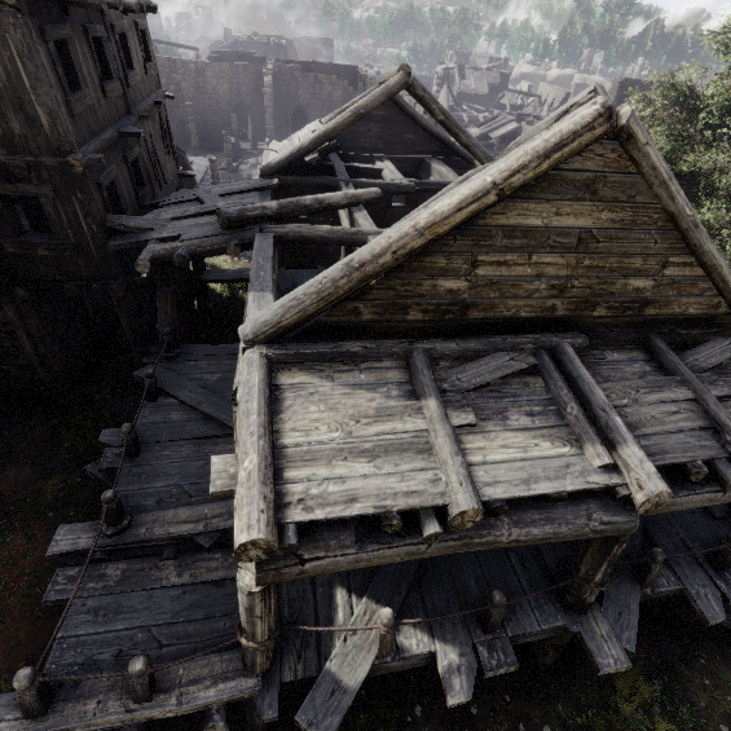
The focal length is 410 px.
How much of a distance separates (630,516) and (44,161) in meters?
11.7

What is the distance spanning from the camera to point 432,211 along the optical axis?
4922mm

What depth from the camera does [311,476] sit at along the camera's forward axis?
4585 millimetres

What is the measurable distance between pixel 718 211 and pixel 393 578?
598 inches

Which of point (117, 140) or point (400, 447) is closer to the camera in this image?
point (400, 447)

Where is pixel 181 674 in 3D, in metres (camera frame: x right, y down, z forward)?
(-2.25, 3.78, 5.27)

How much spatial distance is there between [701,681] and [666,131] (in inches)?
704

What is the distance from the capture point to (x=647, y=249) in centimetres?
577

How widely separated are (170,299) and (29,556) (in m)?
5.66

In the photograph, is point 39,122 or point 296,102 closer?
point 39,122

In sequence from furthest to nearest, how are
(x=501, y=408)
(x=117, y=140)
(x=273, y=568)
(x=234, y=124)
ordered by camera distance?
1. (x=234, y=124)
2. (x=117, y=140)
3. (x=501, y=408)
4. (x=273, y=568)

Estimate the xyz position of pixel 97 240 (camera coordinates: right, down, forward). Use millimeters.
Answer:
(-6069, -2855, 9362)

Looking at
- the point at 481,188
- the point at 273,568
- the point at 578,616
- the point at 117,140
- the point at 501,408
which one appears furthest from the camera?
the point at 117,140

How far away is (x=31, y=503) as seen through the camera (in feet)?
29.4

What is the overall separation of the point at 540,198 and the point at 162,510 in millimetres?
7348

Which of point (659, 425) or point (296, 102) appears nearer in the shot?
point (659, 425)

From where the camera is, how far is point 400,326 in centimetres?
594

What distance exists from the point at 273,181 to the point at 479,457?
9.84m

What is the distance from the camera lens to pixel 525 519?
15.9ft

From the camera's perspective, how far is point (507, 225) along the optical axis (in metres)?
5.21

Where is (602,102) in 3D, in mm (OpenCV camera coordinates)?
(2640, -2932, 4466)

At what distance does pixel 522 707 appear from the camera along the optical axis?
6.78m

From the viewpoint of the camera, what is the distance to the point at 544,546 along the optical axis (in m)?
6.91
